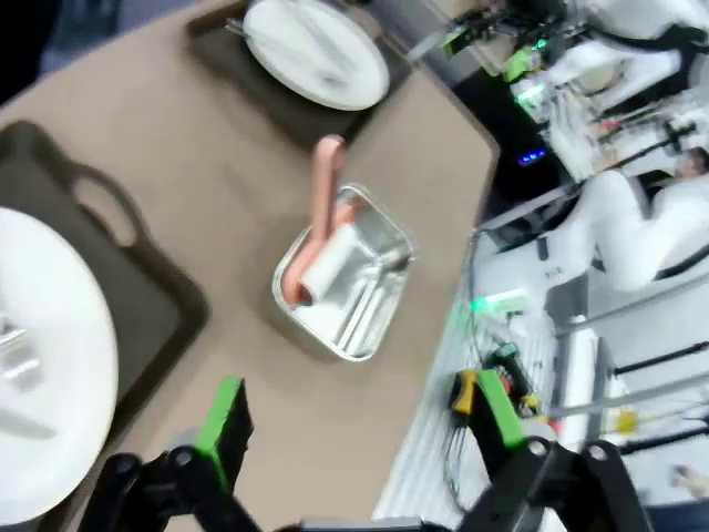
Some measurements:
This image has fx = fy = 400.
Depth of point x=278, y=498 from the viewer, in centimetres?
33.9 centimetres.
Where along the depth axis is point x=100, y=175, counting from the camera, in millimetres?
334 millimetres.
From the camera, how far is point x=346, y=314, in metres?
0.460 metres.
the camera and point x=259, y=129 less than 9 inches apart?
No.
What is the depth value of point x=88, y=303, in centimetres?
27.8 centimetres.
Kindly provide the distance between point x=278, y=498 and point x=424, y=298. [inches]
12.9 inches.
